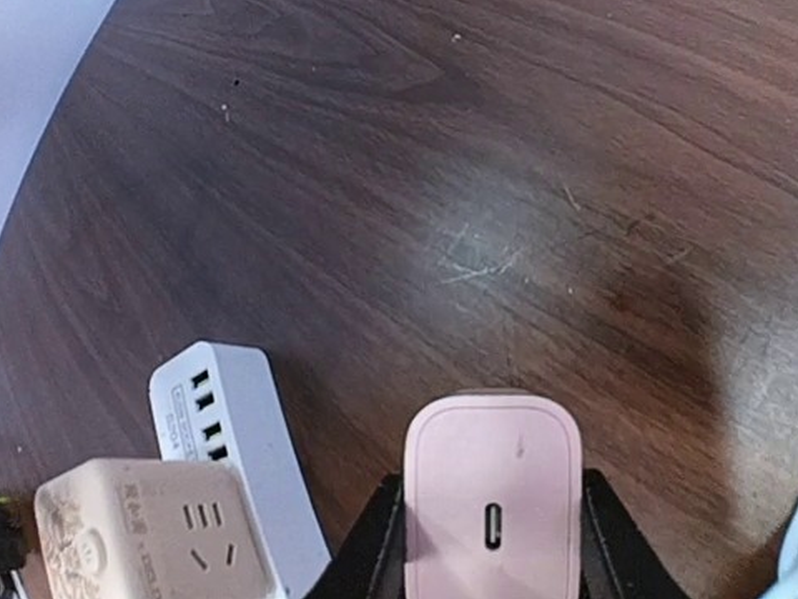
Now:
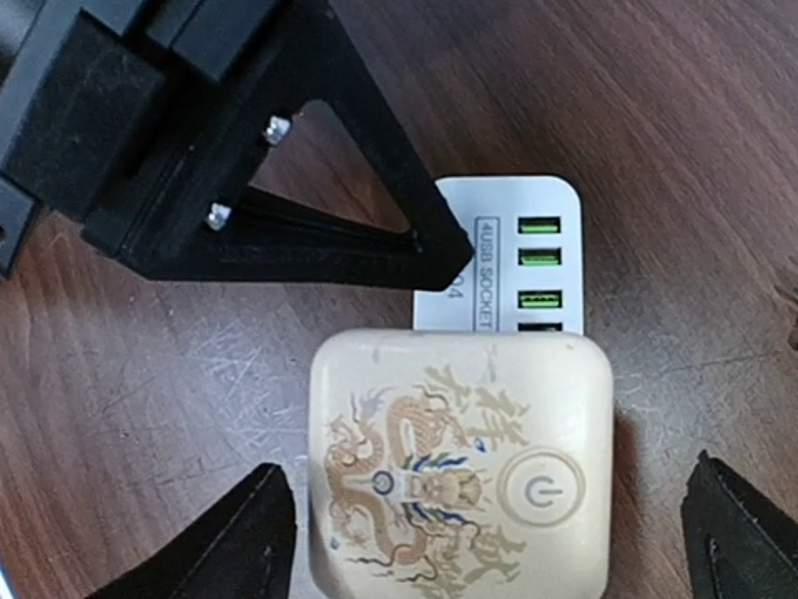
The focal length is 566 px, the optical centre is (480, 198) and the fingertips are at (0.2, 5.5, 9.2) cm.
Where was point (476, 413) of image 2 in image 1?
[68, 514]
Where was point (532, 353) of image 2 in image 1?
[77, 475]
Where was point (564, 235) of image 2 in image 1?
[211, 381]
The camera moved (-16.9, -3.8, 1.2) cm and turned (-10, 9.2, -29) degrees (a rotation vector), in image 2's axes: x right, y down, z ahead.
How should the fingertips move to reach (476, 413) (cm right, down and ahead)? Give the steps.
In image 1: (68, 514)
Lens distortion: too large to triangulate
Estimated depth ≈ 9.4 cm
Right of the camera = (x - centre x) * depth / focal length = (476 - 480) * 9.4 / 566 = -0.1 cm
Down from the camera = (y - centre y) * depth / focal length = (413 - 198) * 9.4 / 566 = 3.6 cm
From the fingertips = (right, down, depth) - fingertips = (-0.1, 3.6, 9.4) - (0.2, 5.5, 9.2) = (-0.3, -1.9, 0.2) cm
Between the fingers? maybe
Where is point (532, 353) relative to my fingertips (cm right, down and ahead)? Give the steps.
In image 1: (77, 475)
Lens distortion: too large to triangulate
Estimated depth ≈ 9.7 cm
Right of the camera = (x - centre x) * depth / focal length = (532 - 480) * 9.7 / 566 = 0.9 cm
Down from the camera = (y - centre y) * depth / focal length = (353 - 198) * 9.7 / 566 = 2.7 cm
From the fingertips = (right, down, depth) - fingertips = (0.9, 2.7, 9.7) - (0.2, 5.5, 9.2) = (0.7, -2.8, 0.5) cm
Between the fingers? no
